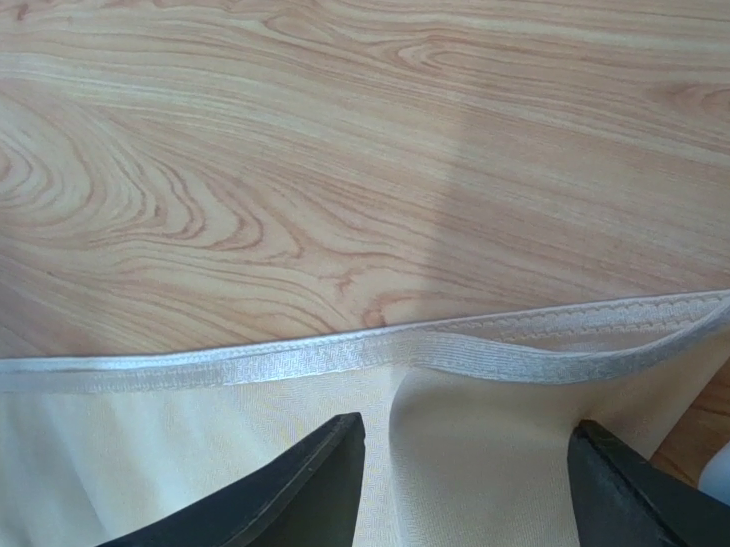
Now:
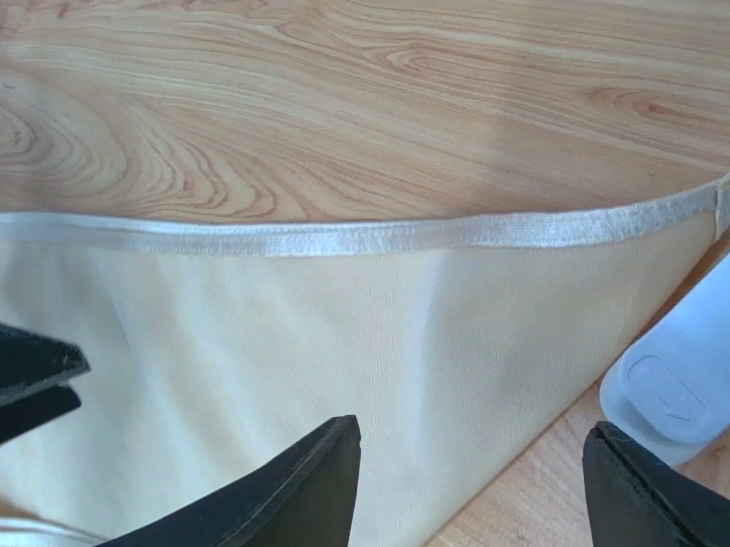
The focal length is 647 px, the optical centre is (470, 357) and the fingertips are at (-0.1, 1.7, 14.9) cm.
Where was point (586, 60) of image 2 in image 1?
[662, 49]
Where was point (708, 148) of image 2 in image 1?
out of view
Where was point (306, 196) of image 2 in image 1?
[299, 224]
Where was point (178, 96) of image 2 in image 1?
[149, 107]
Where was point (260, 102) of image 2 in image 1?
[243, 112]
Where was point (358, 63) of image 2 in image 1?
[363, 62]
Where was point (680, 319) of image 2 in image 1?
out of view
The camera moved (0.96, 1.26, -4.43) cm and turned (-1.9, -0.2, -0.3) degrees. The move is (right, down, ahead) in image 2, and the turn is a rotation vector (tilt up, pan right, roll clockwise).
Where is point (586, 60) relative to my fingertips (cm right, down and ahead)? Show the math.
In image 1: (662, 49)
Lens distortion: small
Corrected for the turn = (662, 49) rotated by (1.9, 0.2, 0.3) degrees = (669, 23)
Shift in x = 669 - 586 = 83 px
Pixels from centre = 669 - 470 = 199 px
Depth = (focal length × move right - pixels from centre × move ahead) / shift = (647 × 0.96 - 199 × (-4.43)) / 83 = (621.12 - (-881.57)) / 83 = 1502.69 / 83 = 18.1 cm
Right of the camera = (x - centre x) × depth / focal length = (586 - 470) × 18.1 / 647 = 3.2 cm
Down from the camera = (y - centre y) × depth / focal length = (60 - 357) × 18.1 / 647 = -8.3 cm
Offset = (right, down, depth) - fingertips = (3.2, -8.3, 18.1) - (-0.1, 1.7, 14.9) = (3.3, -10.0, 3.2) cm
Would the fingertips close on that exact spot? no
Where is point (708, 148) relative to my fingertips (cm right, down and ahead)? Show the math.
In image 1: out of view, so can't triangulate
Depth by eye ≈ 16.4 cm
Right of the camera = (x - centre x) × depth / focal length = (708 - 470) × 16.4 / 647 = 6.0 cm
Down from the camera = (y - centre y) × depth / focal length = (148 - 357) × 16.4 / 647 = -5.3 cm
Offset = (right, down, depth) - fingertips = (6.0, -5.3, 16.4) - (-0.1, 1.7, 14.9) = (6.1, -7.0, 1.5) cm
Would the fingertips close on that exact spot? no
